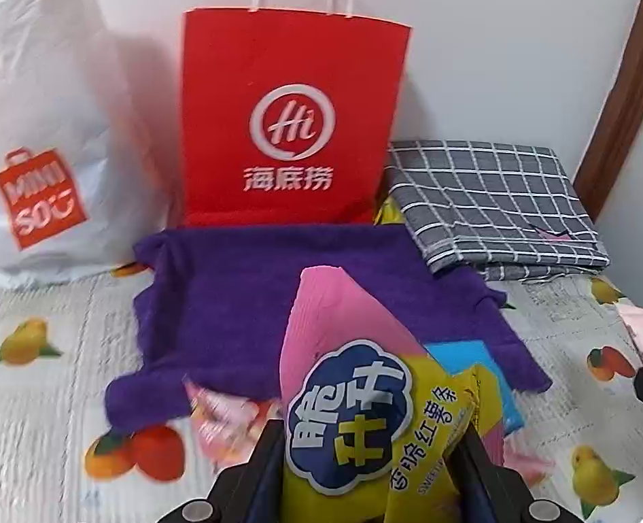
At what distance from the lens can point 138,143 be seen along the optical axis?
1.326ft

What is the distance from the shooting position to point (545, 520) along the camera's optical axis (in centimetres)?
5.9

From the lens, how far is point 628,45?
0.523m

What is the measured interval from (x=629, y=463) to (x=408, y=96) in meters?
0.526

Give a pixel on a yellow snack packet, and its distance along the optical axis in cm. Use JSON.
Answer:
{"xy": [369, 431], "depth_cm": 8.4}

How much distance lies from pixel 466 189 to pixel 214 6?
412 millimetres

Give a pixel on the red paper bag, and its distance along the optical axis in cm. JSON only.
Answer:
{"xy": [295, 124], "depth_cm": 41.9}

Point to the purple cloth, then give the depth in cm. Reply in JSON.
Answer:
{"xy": [242, 306], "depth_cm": 40.8}

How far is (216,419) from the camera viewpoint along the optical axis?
248mm

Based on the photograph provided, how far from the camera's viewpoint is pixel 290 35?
1.189 ft

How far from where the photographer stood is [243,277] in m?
0.444

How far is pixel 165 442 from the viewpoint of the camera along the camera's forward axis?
280 millimetres

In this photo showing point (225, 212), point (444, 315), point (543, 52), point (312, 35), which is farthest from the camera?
point (543, 52)

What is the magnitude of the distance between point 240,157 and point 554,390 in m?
0.402

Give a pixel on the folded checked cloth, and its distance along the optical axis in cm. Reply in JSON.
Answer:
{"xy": [492, 207], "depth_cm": 54.5}

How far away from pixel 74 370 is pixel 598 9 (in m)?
0.854

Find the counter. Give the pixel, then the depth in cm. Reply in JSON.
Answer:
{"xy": [36, 464], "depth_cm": 24.2}

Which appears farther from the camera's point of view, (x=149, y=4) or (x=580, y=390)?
(x=149, y=4)

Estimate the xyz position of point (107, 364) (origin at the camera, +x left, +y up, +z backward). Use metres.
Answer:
(0.194, -0.084, -0.331)

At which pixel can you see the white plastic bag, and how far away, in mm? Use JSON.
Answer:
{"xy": [30, 139], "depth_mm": 308}

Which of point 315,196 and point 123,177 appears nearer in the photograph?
point 123,177

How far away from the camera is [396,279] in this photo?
0.467 m

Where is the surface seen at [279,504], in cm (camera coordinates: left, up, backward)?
(1.2, -5.8, -8.9)
